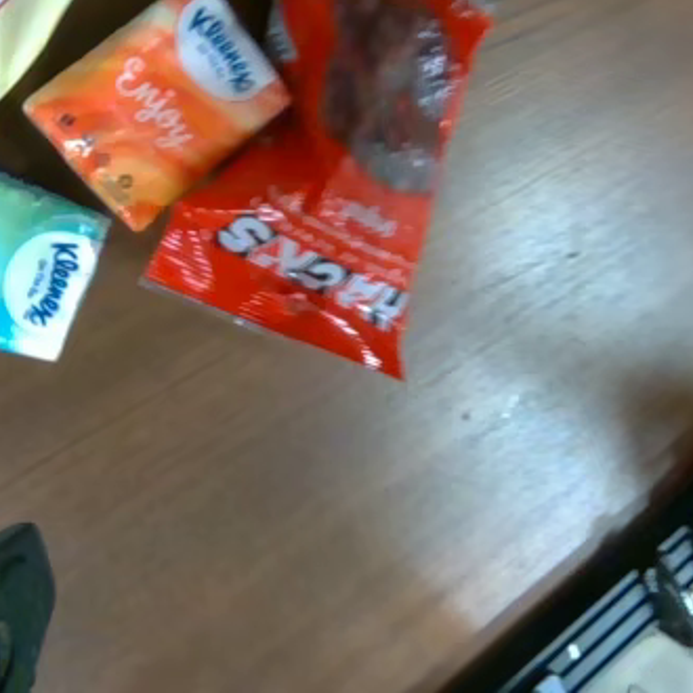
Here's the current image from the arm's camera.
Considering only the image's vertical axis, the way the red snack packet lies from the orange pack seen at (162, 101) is down.
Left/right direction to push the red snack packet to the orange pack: left.
